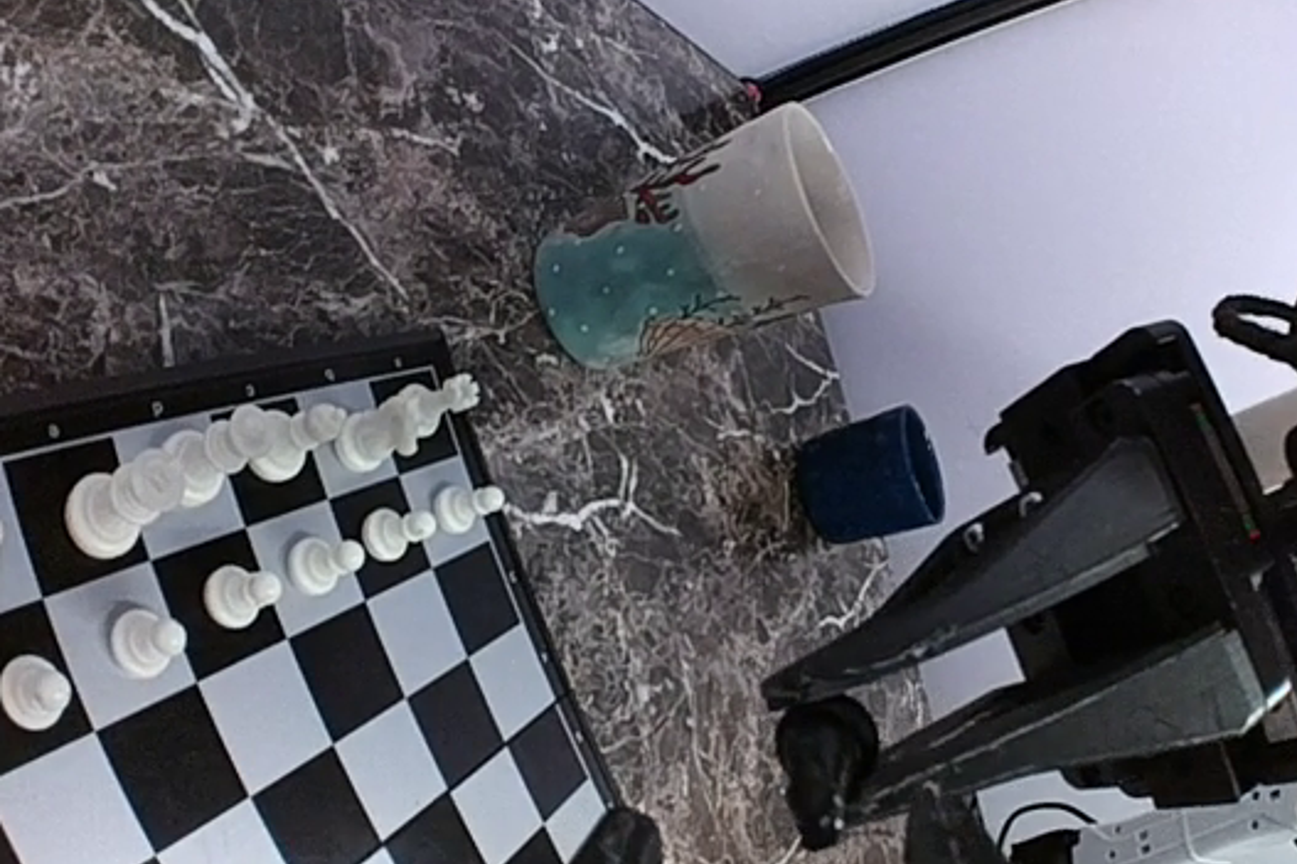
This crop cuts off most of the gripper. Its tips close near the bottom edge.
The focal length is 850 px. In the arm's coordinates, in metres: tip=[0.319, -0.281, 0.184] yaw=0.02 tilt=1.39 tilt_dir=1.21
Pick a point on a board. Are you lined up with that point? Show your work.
Board: pixel (353, 791)
Going straight down, the gripper lands at: (187, 832)
Error right in the image ~ 0.047 m
Error up in the image ~ 0.028 m
Image right, in the arm's axes = (cos(yaw), sin(yaw)) = (cos(0.02), sin(0.02)) = (1.000, 0.020)
Image up, in the arm's axes = (-sin(yaw), cos(yaw)) = (-0.020, 1.000)
Move = error right * image right + error up * image up = 0.047 * (1.000, 0.020) + 0.028 * (-0.020, 1.000) = (0.046, 0.029) m
Goal = tip + move = (0.319, -0.281) + (0.046, 0.029) = (0.365, -0.252) m
Length of the move = sqrt(0.046**2 + 0.029**2) = 0.054 m
Lined up (within 0.02 m)? 0.054 >= 0.02, so no
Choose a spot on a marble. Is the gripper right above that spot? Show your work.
Marble: pixel (313, 89)
Going straight down, the gripper lands at: (187, 832)
Error right in the image ~ -0.059 m (as if seen from straight overhead; perspective puts the point's pixel right of the landing spot)
Error up in the image ~ 0.250 m
Image right, in the arm's axes = (cos(yaw), sin(yaw)) = (cos(0.02), sin(0.02)) = (1.000, 0.020)
Image up, in the arm's axes = (-sin(yaw), cos(yaw)) = (-0.020, 1.000)
Move = error right * image right + error up * image up = -0.059 * (1.000, 0.020) + 0.250 * (-0.020, 1.000) = (-0.064, 0.249) m
Goal = tip + move = (0.319, -0.281) + (-0.064, 0.249) = (0.255, -0.032) m
Length of the move = sqrt((-0.064)**2 + 0.249**2) = 0.257 m
Lined up (within 0.02 m)? 0.257 >= 0.02, so no
